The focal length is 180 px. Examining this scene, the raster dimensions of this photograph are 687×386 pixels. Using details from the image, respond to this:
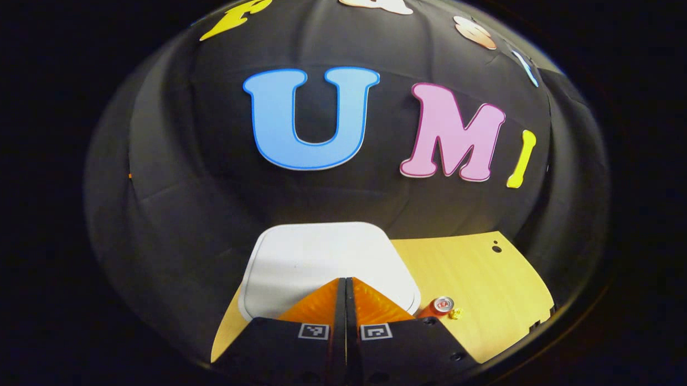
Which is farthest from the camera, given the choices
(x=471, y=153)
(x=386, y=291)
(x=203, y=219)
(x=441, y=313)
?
(x=203, y=219)

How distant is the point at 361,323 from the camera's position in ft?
0.23

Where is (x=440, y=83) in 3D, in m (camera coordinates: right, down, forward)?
(0.256, -0.338, 0.333)

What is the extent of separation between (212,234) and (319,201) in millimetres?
470

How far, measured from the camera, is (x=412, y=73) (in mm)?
324

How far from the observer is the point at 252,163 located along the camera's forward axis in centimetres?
44.5

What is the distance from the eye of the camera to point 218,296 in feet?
1.76

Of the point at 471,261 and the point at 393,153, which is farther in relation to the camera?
the point at 471,261

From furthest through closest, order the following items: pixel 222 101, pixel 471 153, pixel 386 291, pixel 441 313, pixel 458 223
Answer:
1. pixel 458 223
2. pixel 471 153
3. pixel 222 101
4. pixel 441 313
5. pixel 386 291

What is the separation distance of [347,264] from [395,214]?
401 mm

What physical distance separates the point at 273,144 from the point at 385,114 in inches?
11.29

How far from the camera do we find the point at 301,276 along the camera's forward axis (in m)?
0.19

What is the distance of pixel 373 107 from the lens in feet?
1.23

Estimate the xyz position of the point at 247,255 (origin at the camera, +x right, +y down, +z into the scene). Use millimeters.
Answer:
(-446, 320, 682)

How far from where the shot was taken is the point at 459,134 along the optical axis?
408 mm

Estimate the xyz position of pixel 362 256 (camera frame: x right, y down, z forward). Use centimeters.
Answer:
(2.7, 10.2, 23.7)

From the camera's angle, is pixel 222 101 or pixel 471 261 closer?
pixel 222 101

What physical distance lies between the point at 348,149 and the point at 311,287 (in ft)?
1.17

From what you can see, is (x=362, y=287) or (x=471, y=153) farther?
(x=471, y=153)

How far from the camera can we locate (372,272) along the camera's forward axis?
20.2cm

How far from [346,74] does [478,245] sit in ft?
2.89

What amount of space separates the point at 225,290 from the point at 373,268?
2.688ft

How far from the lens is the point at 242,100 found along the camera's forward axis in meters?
0.33
